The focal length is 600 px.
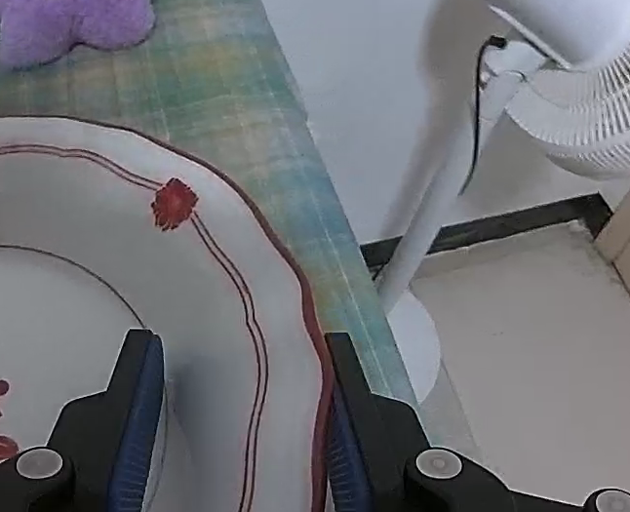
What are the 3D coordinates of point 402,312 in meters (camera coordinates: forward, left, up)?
(1.105, -0.162, -0.105)

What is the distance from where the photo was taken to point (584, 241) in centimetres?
130.9

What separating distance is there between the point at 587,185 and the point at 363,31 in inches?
30.88

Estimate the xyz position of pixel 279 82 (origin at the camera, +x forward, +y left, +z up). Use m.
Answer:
(0.409, 0.024, 0.121)

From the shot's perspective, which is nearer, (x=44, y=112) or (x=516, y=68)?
(x=44, y=112)

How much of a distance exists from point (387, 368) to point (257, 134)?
0.561 feet

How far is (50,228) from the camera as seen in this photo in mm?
148

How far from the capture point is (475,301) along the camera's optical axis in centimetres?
119.2

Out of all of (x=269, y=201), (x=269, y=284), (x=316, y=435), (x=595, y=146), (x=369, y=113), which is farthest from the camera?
(x=369, y=113)

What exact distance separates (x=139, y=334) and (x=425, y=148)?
33.20 inches

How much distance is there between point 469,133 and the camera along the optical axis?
627 millimetres

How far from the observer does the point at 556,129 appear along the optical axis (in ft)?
1.810

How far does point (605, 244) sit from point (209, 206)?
1340 mm

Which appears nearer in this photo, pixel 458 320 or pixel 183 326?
pixel 183 326

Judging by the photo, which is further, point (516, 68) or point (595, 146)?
point (516, 68)

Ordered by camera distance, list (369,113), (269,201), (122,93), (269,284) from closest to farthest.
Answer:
(269,284) < (269,201) < (122,93) < (369,113)

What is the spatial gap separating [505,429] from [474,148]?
0.632 meters

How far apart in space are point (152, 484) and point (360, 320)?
0.208 metres

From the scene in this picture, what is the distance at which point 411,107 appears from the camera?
0.817m

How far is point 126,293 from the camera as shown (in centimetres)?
14.0

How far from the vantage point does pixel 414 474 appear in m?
0.080

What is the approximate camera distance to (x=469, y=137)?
632mm

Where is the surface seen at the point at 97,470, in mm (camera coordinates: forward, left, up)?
(76, 29, -31)
